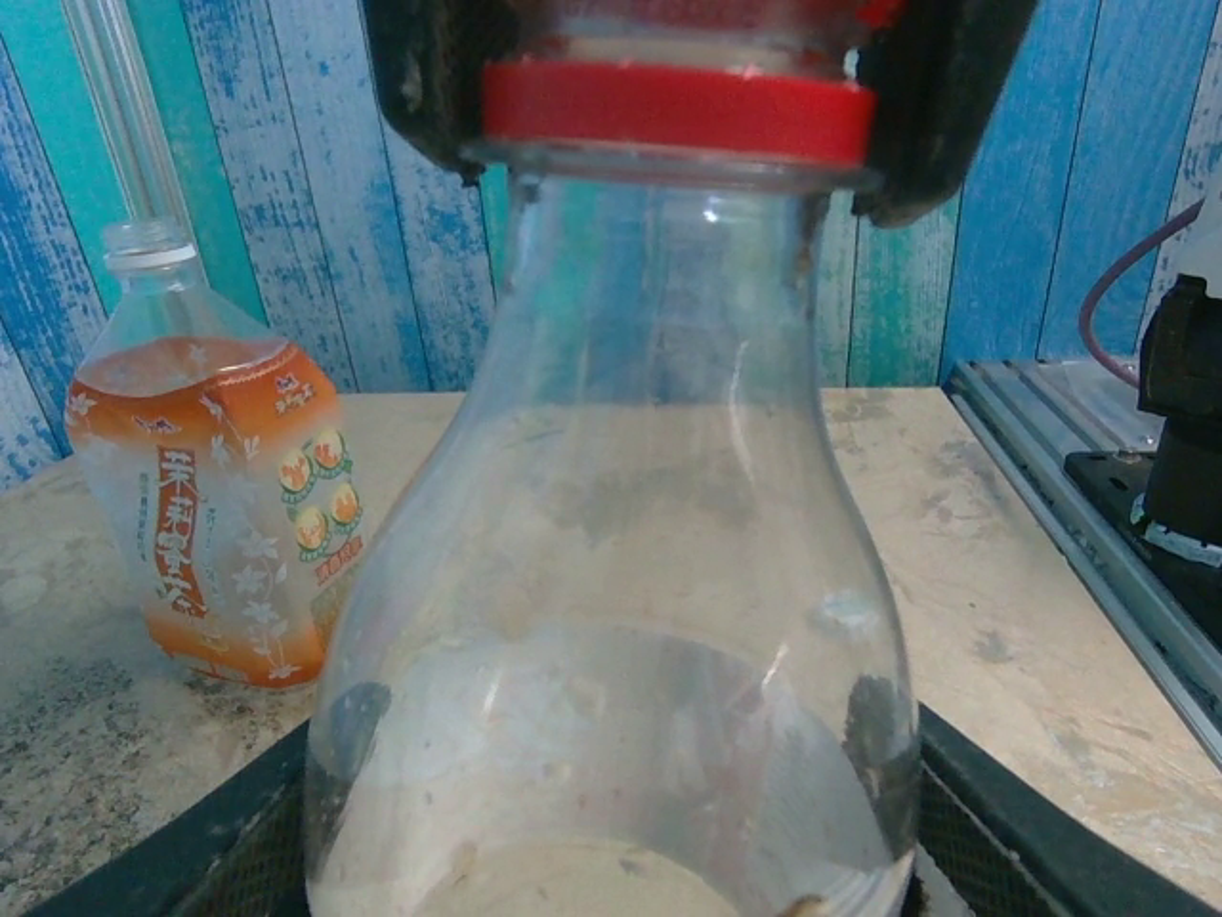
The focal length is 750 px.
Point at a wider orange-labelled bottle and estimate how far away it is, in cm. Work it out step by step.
Position in the image: (210, 497)
Endpoints: (161, 221), (261, 686)
Size in the image = sqrt((261 - 161)^2 + (686 - 221)^2) = 476 px
True size ≈ 19.5 cm
Distance from the camera = focal length * true size / size in the image = 750 * 19.5 / 476 = 30.7 cm
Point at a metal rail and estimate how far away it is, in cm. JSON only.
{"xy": [1089, 516], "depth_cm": 42.2}
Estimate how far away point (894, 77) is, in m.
0.054
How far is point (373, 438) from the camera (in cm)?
59.5
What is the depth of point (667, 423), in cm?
6.8
